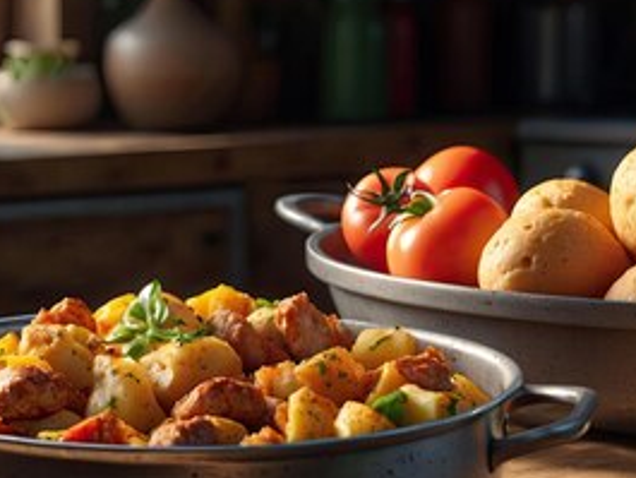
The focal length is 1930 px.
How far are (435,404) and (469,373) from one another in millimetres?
139

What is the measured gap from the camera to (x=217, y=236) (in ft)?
10.3

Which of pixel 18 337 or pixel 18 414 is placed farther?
pixel 18 337

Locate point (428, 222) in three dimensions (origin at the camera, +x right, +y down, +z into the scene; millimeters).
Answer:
(72, -11, 1257)

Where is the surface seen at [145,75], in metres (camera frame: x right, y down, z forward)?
(-0.31, -0.29, 3.44)

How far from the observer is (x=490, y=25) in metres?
4.10

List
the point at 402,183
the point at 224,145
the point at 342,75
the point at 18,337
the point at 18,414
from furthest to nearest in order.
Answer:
the point at 342,75 → the point at 224,145 → the point at 402,183 → the point at 18,337 → the point at 18,414

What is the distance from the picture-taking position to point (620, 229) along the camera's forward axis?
122 cm

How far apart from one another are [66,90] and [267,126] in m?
0.42

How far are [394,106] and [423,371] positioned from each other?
3.02 m

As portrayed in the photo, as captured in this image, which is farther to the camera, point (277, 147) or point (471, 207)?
point (277, 147)

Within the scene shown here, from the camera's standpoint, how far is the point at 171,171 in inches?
121

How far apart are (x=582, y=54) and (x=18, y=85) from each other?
51.7 inches

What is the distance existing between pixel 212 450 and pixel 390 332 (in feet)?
0.81

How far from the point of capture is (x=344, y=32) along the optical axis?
3.79 metres

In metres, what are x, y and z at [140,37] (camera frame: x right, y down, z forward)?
(-0.32, -0.36, 3.48)

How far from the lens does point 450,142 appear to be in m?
3.52

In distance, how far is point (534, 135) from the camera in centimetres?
362

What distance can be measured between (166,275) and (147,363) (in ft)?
7.00

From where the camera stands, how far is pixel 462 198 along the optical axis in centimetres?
127

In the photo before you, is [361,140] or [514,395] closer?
[514,395]

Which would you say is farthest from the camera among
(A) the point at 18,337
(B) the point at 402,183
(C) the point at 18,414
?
(B) the point at 402,183

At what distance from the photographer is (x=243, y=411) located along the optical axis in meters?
0.89
